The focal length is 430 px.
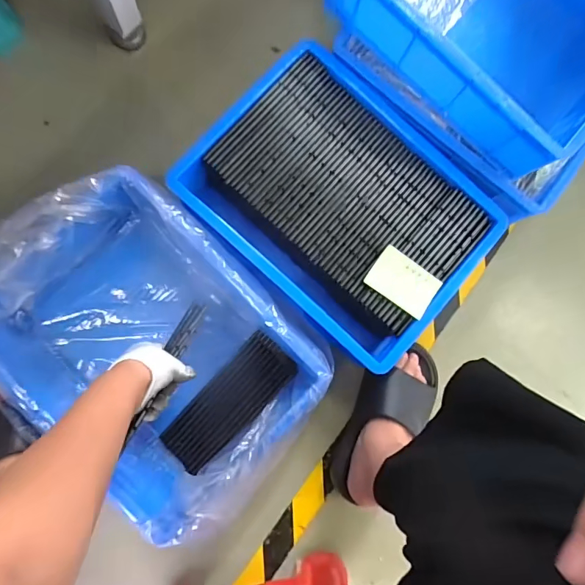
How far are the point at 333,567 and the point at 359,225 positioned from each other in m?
0.498

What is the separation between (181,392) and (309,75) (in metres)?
0.510

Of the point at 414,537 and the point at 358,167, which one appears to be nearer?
the point at 414,537

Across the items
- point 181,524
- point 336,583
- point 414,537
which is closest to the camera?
point 414,537

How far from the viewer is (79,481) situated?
299 mm

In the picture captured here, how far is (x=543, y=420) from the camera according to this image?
357 mm

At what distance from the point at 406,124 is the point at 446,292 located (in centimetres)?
25.8

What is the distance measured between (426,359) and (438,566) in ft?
1.122

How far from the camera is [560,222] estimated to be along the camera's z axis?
37.79 inches

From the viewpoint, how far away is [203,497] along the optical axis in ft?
1.746

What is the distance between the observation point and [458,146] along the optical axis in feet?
2.163

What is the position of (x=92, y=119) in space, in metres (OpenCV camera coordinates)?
(-0.326, -0.282, 0.705)

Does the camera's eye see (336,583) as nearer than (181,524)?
No

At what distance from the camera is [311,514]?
0.661 metres

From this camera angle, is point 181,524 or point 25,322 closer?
point 181,524

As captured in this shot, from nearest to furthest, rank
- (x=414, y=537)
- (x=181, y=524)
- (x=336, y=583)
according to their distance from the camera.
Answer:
(x=414, y=537) < (x=181, y=524) < (x=336, y=583)

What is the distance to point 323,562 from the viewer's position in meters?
0.631

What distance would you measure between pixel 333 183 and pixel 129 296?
34.5cm

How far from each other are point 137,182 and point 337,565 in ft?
2.009

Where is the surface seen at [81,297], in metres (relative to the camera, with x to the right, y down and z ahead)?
(-0.313, 0.007, 0.643)

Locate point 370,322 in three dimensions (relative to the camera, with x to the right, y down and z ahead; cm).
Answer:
(12.1, 4.7, 67.7)

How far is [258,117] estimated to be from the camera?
0.620 m

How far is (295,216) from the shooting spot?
0.613 m
